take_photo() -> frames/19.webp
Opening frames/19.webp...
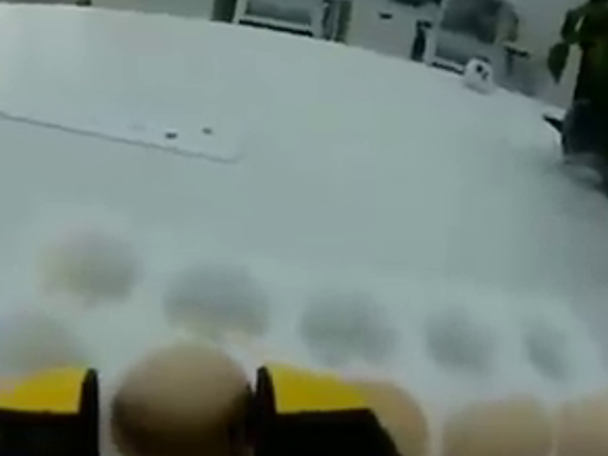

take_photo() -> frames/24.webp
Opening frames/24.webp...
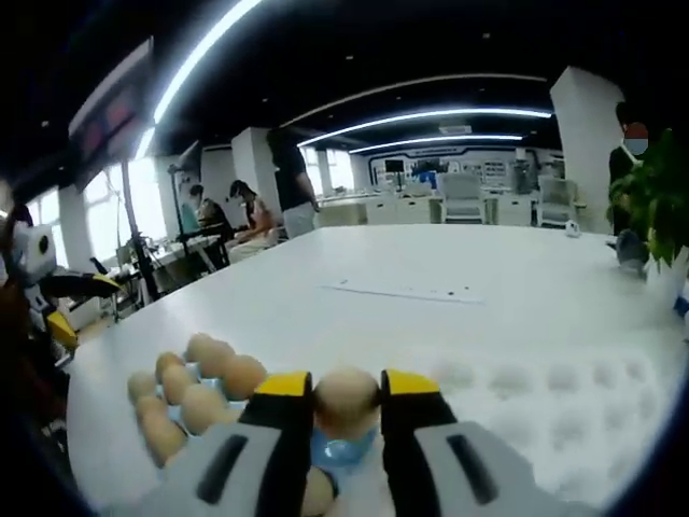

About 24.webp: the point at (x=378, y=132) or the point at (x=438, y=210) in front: the point at (x=438, y=210)
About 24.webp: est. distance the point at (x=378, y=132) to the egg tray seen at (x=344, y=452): 6655 millimeters
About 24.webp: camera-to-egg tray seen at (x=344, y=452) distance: 105 millimeters
